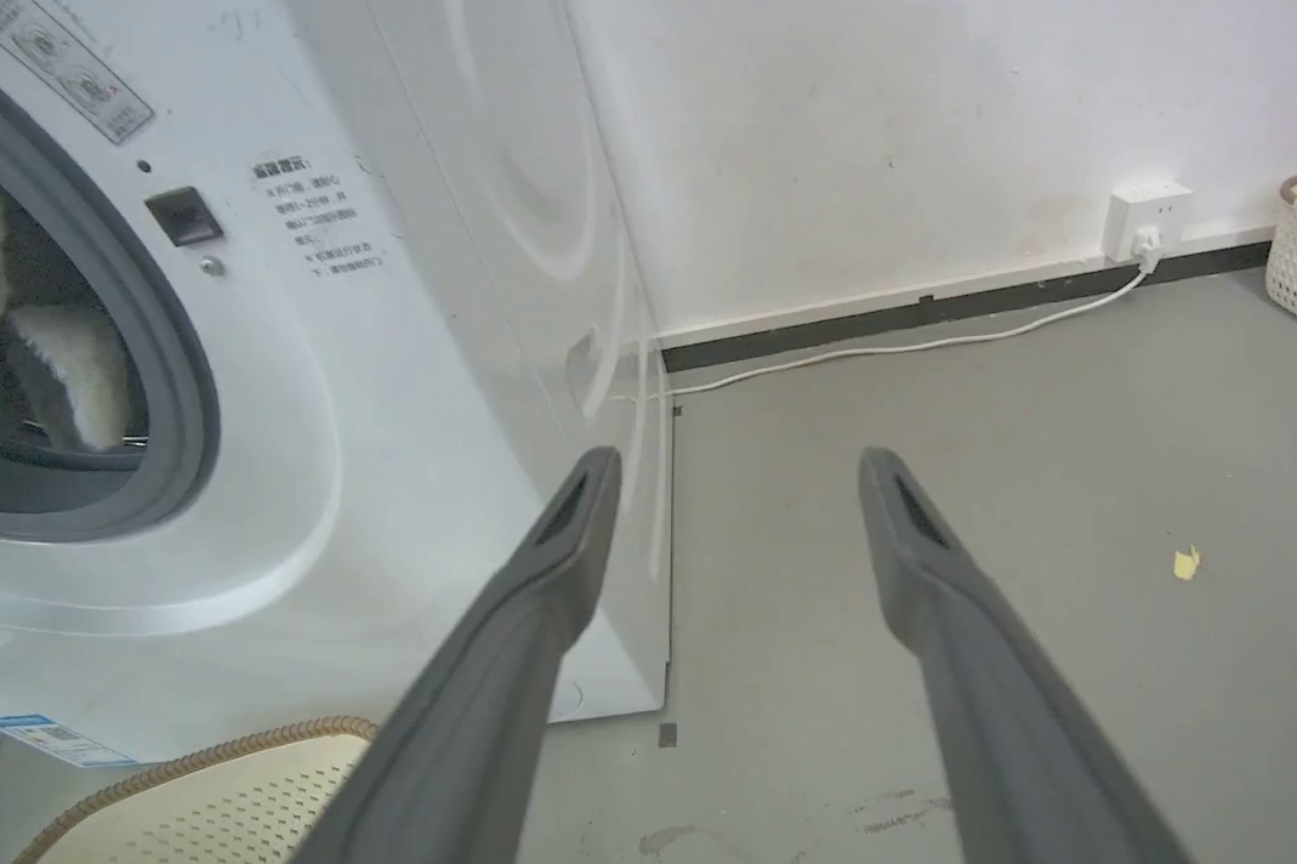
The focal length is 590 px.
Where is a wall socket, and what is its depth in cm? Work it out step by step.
Pixel: (1152, 204)
Edge pixels: (1107, 221), (1188, 221)
Span in pixels = 1188 − 1107 = 81 px
Physical span ≈ 10.4 cm
Distance from the camera = focal length × physical span ÷ span in pixels = 590 × 10.4 ÷ 81 = 75.8 cm
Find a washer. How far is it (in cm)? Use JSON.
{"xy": [322, 198], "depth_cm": 22.0}
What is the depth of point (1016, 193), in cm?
77.1
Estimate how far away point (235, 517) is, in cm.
35.6
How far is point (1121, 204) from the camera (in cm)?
77.3
